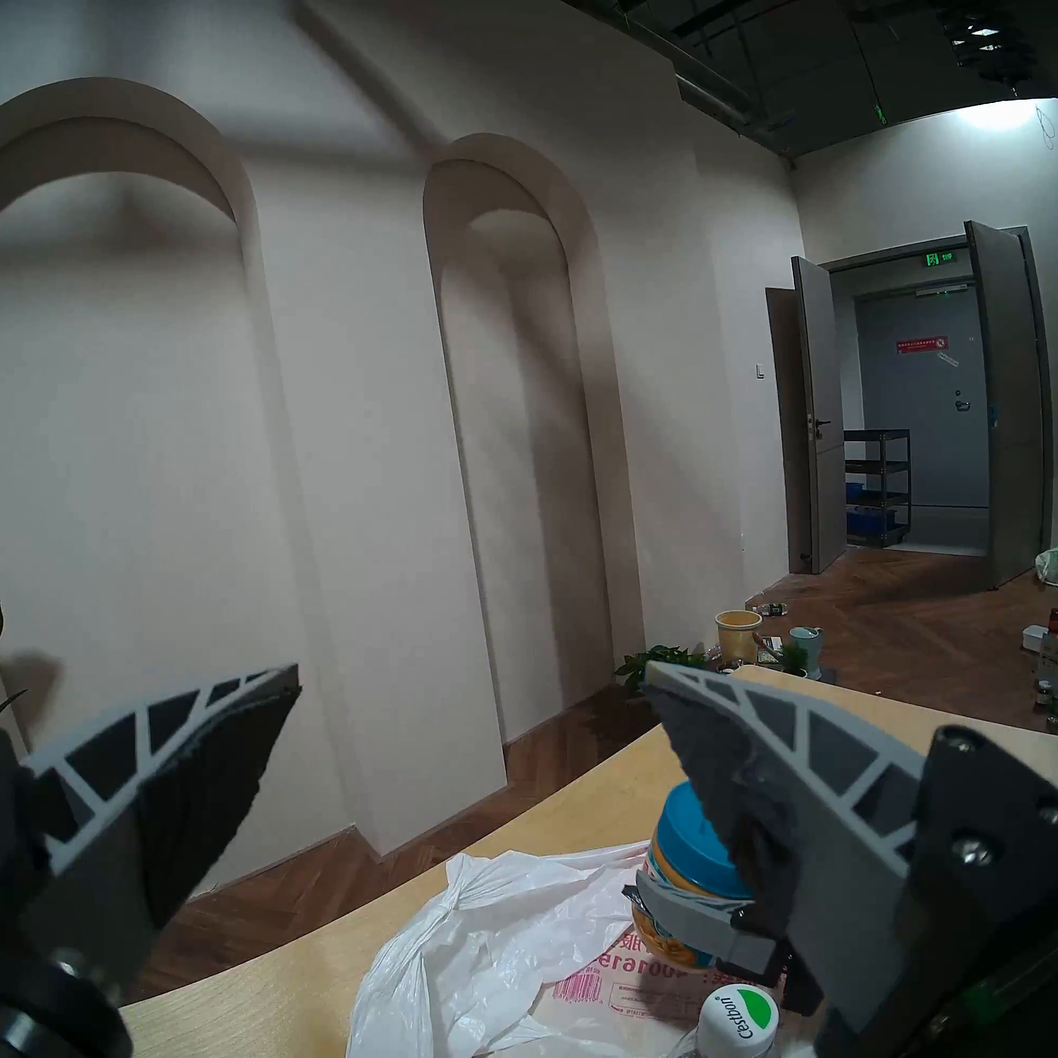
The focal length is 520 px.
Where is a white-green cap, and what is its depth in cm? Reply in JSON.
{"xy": [740, 1011], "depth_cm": 16.9}
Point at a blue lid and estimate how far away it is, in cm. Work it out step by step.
Location: (688, 843)
Edge pixels: (666, 800), (718, 894)
Size in pixels = √((718 - 666)² + (894 - 800)²) = 107 px
True size ≈ 5.5 cm
Depth = focal length × true size / size in pixels = 520 × 5.5 / 107 = 26.7 cm
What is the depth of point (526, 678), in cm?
206.7
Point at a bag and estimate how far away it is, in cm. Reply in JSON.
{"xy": [518, 920], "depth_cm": 37.5}
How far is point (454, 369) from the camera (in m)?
1.813
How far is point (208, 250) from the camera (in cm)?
131.9
